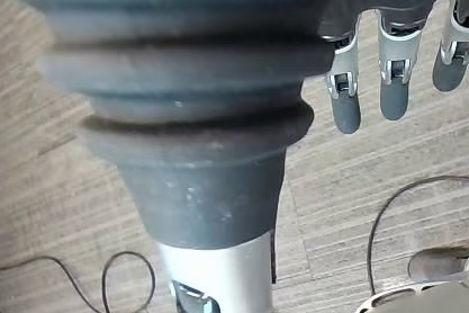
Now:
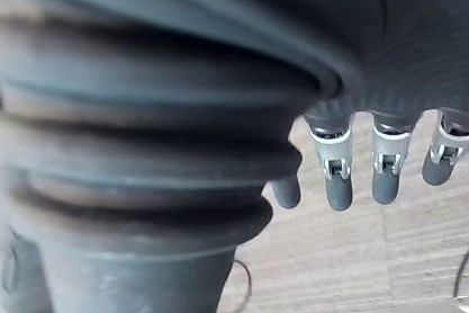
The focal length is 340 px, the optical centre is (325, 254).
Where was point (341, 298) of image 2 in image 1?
hidden
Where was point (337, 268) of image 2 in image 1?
hidden
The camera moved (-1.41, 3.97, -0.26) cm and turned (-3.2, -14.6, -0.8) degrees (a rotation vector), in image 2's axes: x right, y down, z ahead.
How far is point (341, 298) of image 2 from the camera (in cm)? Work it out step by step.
In image 1: hidden, so can't triangulate
Depth by eye ≈ 75.9 cm
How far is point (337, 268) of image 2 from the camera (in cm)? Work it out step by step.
In image 1: hidden, so can't triangulate
Depth by eye ≈ 76.8 cm
